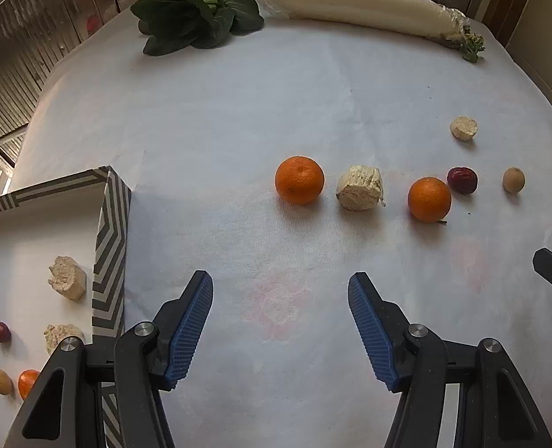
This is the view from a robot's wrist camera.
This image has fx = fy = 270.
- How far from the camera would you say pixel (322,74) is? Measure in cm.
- Approximately 24 cm.
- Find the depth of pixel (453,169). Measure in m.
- It's roughly 0.18 m from the lens.
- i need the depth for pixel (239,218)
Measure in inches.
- About 7 in.
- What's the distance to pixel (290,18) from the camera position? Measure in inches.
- Approximately 12 in.
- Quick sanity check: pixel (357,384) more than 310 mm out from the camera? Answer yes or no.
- no
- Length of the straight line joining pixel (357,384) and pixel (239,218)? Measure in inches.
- They're about 5 in apart.
